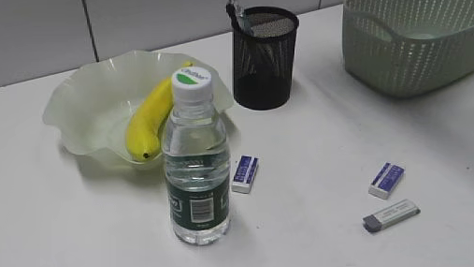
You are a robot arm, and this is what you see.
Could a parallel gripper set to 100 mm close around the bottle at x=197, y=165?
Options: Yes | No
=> Yes
